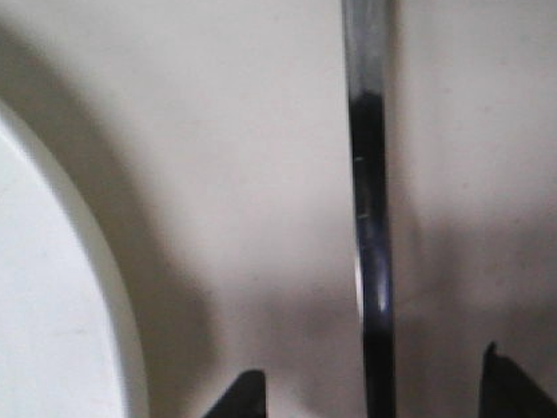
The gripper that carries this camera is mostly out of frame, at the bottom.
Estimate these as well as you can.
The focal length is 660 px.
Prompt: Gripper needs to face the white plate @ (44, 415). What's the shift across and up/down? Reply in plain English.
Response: I'd say 8 cm left and 2 cm down.

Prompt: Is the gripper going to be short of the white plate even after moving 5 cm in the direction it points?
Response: no

